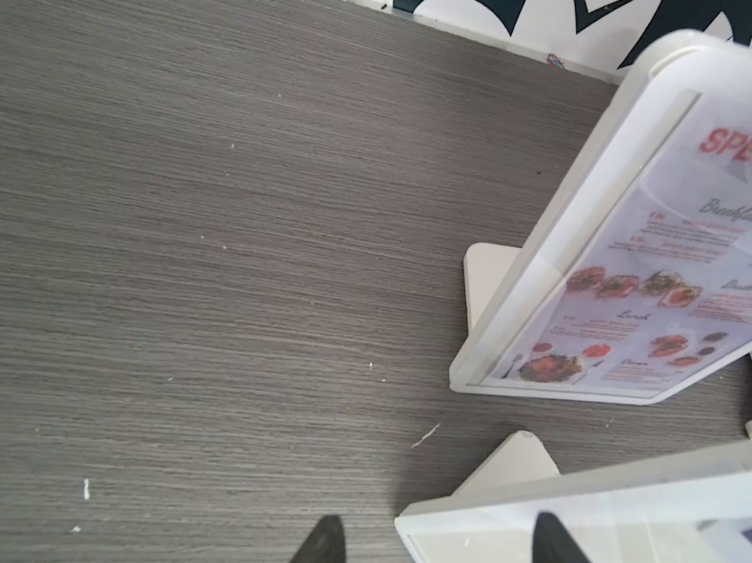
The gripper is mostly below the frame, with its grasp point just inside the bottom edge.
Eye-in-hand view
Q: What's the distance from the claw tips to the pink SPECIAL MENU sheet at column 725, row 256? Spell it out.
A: seventeen centimetres
